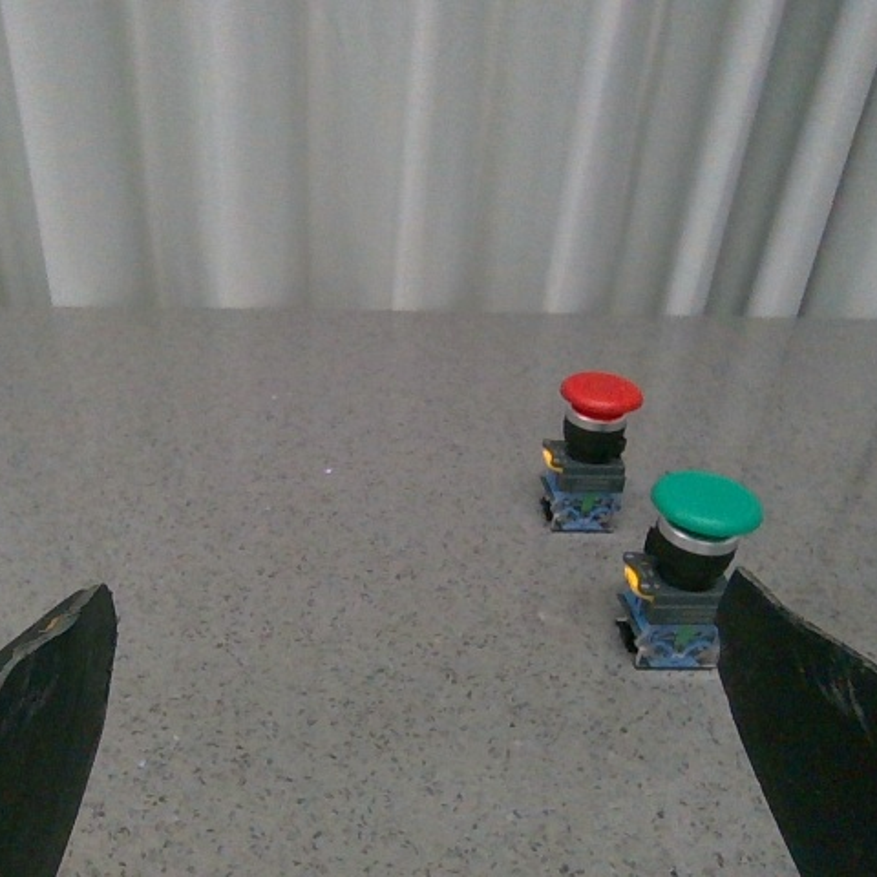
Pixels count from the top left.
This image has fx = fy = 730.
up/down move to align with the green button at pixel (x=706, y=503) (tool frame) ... 3.1 inches down
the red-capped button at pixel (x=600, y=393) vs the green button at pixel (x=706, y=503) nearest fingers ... the green button
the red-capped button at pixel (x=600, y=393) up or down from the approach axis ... down
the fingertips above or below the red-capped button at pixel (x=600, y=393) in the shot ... below
